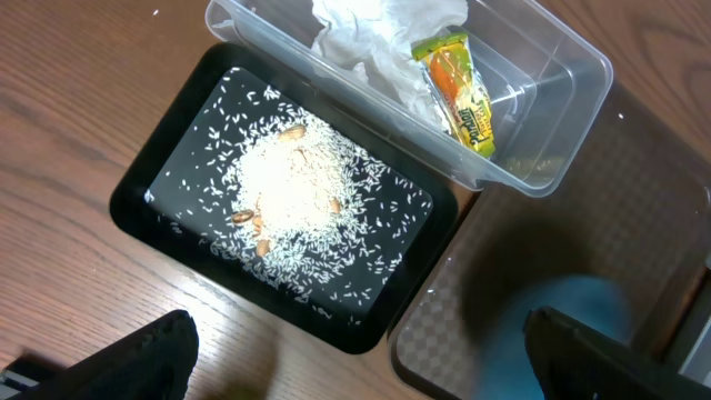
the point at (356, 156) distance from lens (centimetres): 36.6
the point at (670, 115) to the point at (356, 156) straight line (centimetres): 39.4
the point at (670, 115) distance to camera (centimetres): 43.6
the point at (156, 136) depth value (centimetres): 32.6
